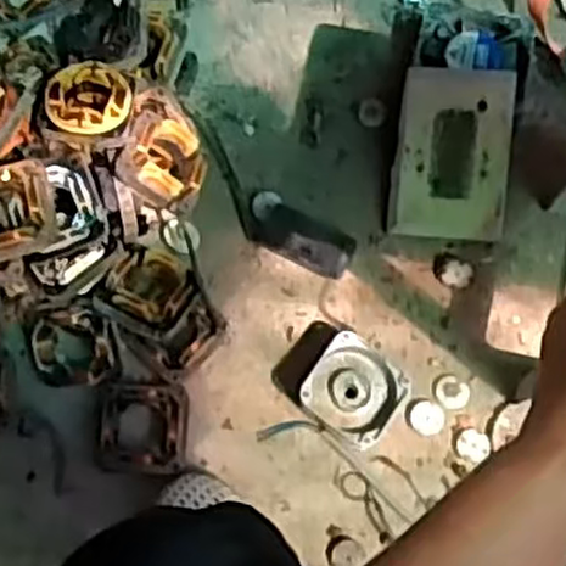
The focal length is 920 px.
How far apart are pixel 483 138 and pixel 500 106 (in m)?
0.03

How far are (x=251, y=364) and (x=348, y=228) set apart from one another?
0.17 meters

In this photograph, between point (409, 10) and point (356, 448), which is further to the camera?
point (409, 10)

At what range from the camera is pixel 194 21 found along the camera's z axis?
959mm

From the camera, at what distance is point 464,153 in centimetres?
87.6

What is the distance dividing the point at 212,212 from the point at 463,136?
0.25 meters

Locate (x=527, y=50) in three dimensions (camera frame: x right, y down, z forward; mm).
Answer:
(241, -229, 913)

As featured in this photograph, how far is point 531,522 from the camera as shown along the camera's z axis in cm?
34.9

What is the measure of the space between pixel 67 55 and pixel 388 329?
409 mm

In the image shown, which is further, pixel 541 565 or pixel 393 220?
pixel 393 220

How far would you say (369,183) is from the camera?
926 mm

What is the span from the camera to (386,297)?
89.7 centimetres

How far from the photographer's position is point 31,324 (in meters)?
0.86

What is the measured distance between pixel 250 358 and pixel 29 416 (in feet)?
0.71

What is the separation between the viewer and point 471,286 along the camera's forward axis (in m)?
0.89

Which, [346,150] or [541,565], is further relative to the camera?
[346,150]

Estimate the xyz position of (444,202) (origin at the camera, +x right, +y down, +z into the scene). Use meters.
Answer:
(0.154, -0.077, 0.885)

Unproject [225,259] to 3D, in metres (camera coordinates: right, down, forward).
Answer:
(-0.057, -0.023, 0.908)

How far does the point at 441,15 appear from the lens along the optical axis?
3.021ft

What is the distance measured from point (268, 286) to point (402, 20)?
1.065ft

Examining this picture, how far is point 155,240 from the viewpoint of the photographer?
2.951 feet

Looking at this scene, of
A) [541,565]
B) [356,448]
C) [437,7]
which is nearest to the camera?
[541,565]

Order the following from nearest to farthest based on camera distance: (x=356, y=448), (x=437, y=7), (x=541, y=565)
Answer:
(x=541, y=565) < (x=356, y=448) < (x=437, y=7)
